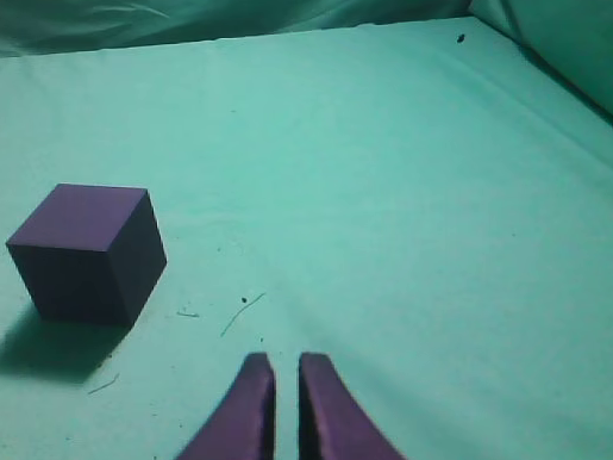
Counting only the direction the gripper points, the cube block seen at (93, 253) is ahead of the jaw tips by 16.1 centimeters.
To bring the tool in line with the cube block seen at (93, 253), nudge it left.
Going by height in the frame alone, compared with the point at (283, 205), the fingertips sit lower.
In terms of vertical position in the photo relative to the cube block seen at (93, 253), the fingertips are further down.
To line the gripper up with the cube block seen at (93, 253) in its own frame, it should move 9.0 centimeters to the left and 5.9 centimeters down.
